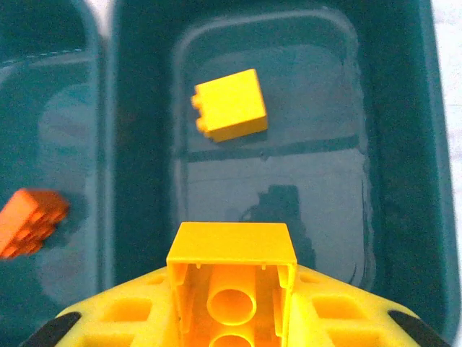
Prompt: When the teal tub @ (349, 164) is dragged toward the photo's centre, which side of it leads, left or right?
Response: left

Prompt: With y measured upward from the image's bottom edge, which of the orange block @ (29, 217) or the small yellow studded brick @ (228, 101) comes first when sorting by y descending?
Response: the small yellow studded brick

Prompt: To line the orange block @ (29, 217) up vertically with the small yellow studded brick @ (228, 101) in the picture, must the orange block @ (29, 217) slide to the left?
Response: no

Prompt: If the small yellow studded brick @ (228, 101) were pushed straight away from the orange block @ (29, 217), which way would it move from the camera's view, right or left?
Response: right

